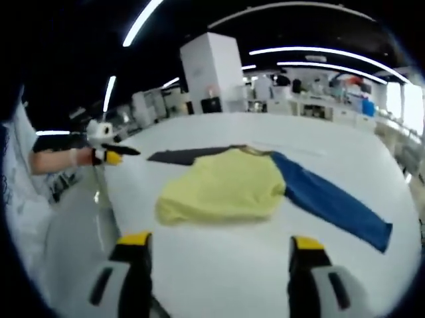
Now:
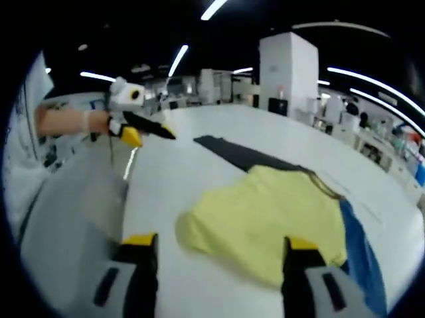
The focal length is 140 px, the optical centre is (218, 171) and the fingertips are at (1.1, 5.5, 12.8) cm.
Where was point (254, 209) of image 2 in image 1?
[203, 183]
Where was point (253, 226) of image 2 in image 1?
[208, 193]
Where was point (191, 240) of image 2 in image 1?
[167, 214]
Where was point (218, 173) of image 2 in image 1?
[172, 174]
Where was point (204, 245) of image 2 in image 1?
[178, 214]
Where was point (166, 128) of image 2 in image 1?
[132, 148]
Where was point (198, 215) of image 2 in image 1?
[165, 197]
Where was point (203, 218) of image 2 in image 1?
[170, 197]
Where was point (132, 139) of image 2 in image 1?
[115, 158]
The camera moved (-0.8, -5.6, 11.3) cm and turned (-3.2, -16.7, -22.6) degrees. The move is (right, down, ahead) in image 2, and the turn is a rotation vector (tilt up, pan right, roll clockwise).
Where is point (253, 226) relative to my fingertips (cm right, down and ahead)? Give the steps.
Match in image 1: (208, 193)
Lens distortion: too large to triangulate
Depth ≈ 22.0 cm
Right of the camera ≈ 6.0 cm
Down from the camera ≈ 9.5 cm
From the fingertips = (right, down, depth) - fingertips = (6.0, 9.5, 22.0) - (1.1, 5.5, 12.8) = (4.9, 4.0, 9.2) cm
Is that point where the fingertips would close? no
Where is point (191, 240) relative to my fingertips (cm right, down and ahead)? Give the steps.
Match in image 1: (167, 214)
Lens distortion: too large to triangulate
Depth ≈ 19.2 cm
Right of the camera ≈ -4.1 cm
Down from the camera ≈ 10.5 cm
From the fingertips = (right, down, depth) - fingertips = (-4.1, 10.5, 19.2) - (1.1, 5.5, 12.8) = (-5.2, 5.0, 6.4) cm
Is that point where the fingertips would close? no
